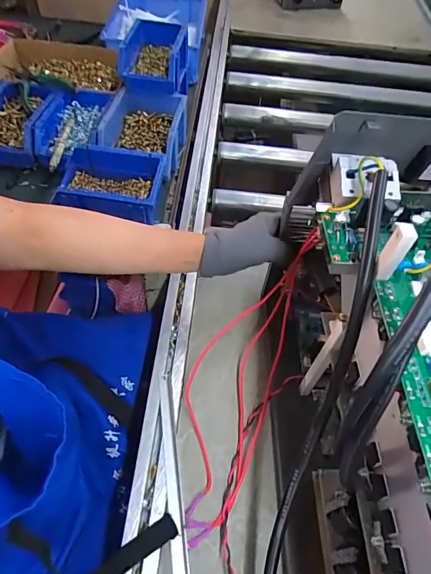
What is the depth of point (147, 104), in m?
0.651
